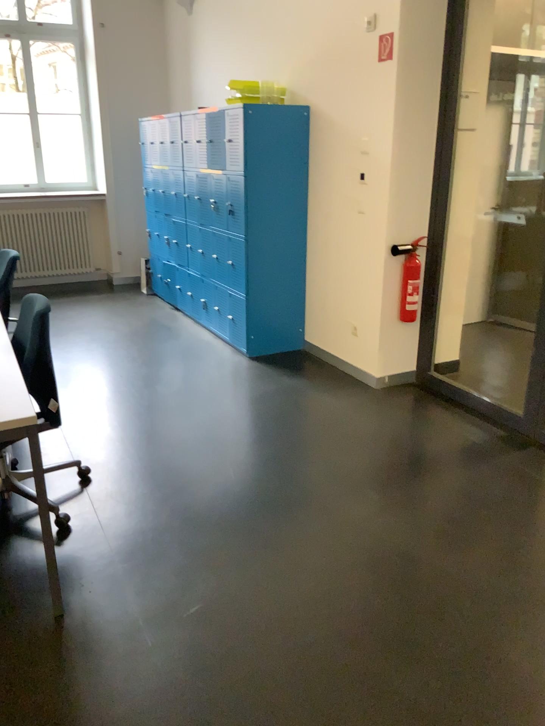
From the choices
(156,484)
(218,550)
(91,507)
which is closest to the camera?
(218,550)

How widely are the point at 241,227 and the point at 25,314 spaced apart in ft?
6.43

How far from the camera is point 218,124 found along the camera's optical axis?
434 cm

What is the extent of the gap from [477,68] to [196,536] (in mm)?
3155

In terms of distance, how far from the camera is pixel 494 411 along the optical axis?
11.2 feet

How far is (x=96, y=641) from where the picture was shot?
6.20 feet

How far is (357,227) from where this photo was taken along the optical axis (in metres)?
3.81

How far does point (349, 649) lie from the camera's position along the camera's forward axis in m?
1.86

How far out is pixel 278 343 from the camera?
4.60 meters

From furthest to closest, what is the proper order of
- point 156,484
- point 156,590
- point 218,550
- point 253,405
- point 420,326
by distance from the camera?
point 420,326
point 253,405
point 156,484
point 218,550
point 156,590

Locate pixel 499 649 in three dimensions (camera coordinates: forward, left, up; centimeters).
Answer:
(186, -70, -91)

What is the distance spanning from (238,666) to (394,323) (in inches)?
99.7

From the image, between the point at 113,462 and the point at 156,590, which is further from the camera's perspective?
the point at 113,462

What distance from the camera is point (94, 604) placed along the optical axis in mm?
2043

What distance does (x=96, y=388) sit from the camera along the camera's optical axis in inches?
152

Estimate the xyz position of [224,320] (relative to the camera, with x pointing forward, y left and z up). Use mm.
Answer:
(4684, 365, 268)

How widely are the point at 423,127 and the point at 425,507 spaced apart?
7.26ft

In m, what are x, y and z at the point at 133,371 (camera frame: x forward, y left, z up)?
(4.16, 0.95, -0.11)

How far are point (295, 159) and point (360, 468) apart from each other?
2343 millimetres

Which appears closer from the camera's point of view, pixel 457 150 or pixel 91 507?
pixel 91 507

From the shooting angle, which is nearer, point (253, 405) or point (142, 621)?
point (142, 621)

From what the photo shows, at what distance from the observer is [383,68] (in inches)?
132

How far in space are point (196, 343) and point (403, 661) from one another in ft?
10.8
